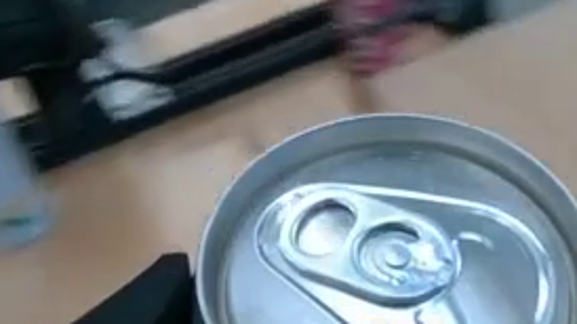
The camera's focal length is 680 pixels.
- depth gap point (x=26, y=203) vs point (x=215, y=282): 44.9 centimeters
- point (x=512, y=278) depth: 8.9 centimeters
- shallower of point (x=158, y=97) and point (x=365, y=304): point (x=365, y=304)
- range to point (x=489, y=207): 9.8 centimeters
